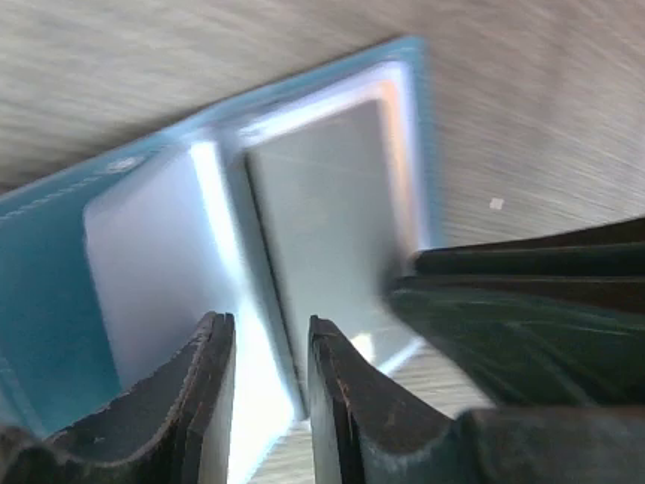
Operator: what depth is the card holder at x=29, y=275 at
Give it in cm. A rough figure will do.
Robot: Depth: 13 cm.
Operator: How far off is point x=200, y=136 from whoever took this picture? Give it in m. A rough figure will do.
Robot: Close to 0.15 m.
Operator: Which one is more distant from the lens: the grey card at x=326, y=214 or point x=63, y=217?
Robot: The grey card at x=326, y=214 is deeper.
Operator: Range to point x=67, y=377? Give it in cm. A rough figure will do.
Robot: 14 cm, roughly.
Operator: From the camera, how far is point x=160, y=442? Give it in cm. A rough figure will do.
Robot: 7 cm.
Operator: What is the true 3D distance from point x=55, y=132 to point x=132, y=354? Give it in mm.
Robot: Estimated: 56 mm.
